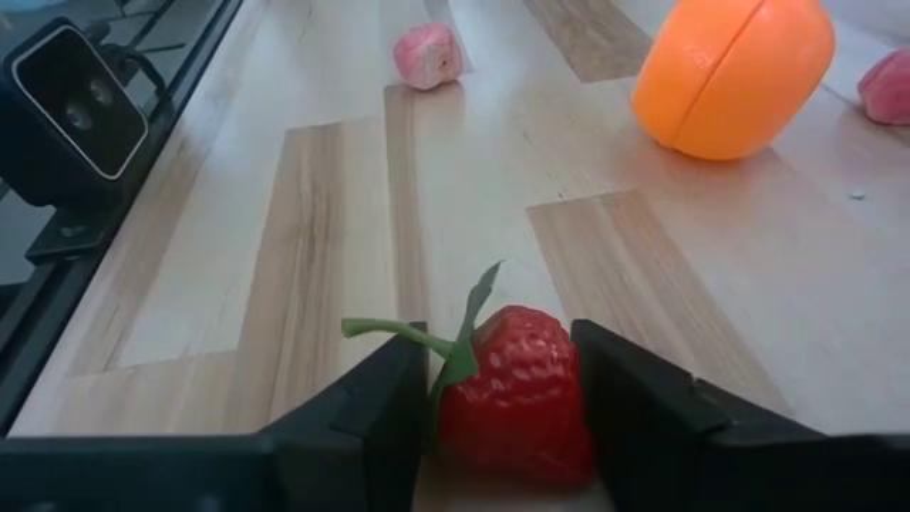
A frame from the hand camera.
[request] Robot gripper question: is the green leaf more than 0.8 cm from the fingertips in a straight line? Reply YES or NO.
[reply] YES
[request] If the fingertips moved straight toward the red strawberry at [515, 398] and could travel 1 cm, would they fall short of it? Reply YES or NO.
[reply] YES
